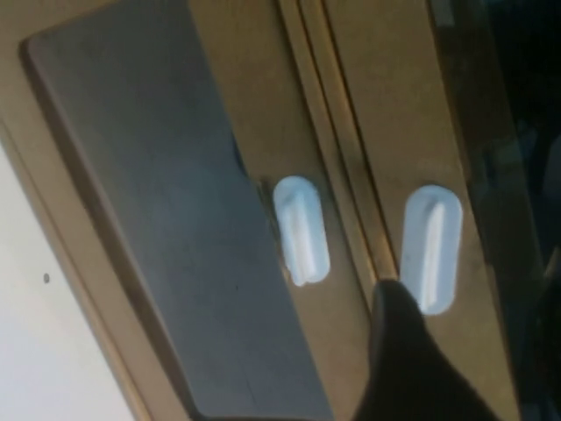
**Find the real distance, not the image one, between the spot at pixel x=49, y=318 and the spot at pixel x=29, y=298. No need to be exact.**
Approximately 14 mm.

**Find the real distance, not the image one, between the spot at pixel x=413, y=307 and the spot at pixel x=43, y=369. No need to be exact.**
Approximately 186 mm.

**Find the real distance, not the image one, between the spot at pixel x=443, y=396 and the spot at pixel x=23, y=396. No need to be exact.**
Approximately 205 mm.

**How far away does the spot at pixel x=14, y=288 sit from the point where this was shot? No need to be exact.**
Approximately 222 mm.

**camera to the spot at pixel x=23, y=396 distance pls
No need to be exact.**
Approximately 218 mm.

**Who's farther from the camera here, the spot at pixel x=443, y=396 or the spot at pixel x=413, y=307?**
The spot at pixel x=413, y=307.

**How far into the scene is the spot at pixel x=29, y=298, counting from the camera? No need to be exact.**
Approximately 227 mm.

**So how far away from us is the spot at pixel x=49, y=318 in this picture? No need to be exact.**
Approximately 235 mm.

